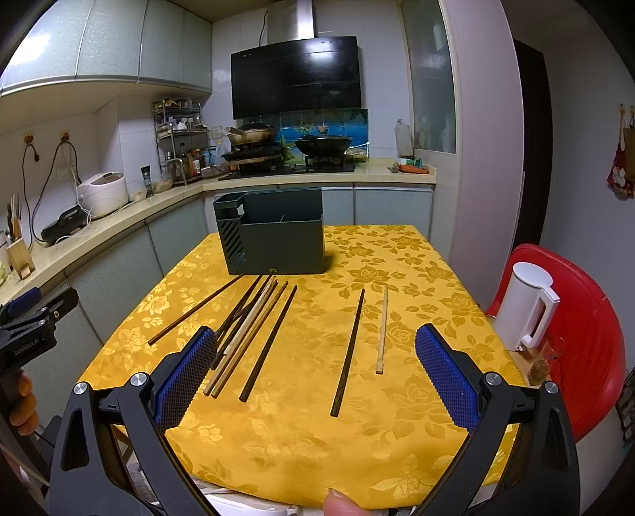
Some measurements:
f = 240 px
From this vantage point, how far off is the dark green utensil holder seen at <277, 246>? Answer in a sentence.
The dark green utensil holder seen at <277, 246> is at a depth of 466 millimeters.
I'm wondering how far the dark green utensil holder seen at <277, 246> is from the yellow floral tablecloth seen at <397, 436>. Answer in a sentence.
The distance from the yellow floral tablecloth seen at <397, 436> to the dark green utensil holder seen at <277, 246> is 377 millimeters.
The spot at <218, 115> vs the dark chopstick seen at <349, 353>: is the first one nearer the camera?
nope
Estimate the true distance between the spot at <291, 102> and the spot at <497, 353>. Answer in a sentence.
As the crow flies, the spot at <291, 102> to the spot at <497, 353> is 1564 millimeters.
